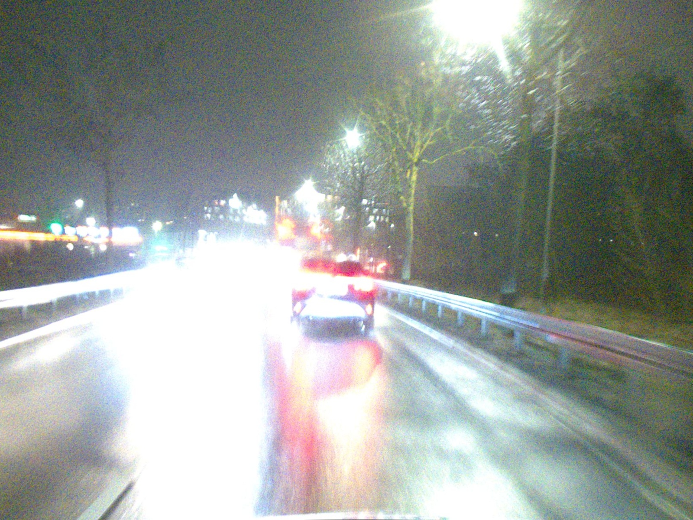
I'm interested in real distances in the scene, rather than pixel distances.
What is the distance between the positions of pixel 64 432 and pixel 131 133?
20973 mm

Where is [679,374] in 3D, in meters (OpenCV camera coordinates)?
(2.86, 0.94, 5.95)

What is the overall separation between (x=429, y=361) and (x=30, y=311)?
11.3 metres

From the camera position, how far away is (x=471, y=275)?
132 feet

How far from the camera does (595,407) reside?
22.9 feet

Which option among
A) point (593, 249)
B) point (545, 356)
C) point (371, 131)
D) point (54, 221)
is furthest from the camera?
point (54, 221)

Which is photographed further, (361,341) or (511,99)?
(511,99)

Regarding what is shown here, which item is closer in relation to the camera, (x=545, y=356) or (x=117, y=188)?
(x=545, y=356)

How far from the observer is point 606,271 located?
31909 mm

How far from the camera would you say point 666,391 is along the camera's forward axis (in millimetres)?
7793

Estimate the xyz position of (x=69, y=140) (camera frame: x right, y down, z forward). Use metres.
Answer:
(-9.90, -4.06, 25.14)

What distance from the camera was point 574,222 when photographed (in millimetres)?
35559

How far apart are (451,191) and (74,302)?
27.2m

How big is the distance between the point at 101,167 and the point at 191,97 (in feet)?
13.6

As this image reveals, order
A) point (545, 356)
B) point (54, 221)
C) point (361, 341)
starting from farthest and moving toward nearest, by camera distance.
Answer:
point (54, 221) > point (361, 341) > point (545, 356)

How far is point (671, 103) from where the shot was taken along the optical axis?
39.8 metres

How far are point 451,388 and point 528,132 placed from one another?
767cm

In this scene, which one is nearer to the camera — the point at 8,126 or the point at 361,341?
the point at 361,341

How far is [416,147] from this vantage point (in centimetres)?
2636

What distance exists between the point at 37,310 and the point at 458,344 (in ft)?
36.8

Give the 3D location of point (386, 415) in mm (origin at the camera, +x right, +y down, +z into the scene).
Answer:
(397, 1461, 6910)

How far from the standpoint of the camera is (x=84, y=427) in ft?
20.5

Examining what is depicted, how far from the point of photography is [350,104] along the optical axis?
26403mm
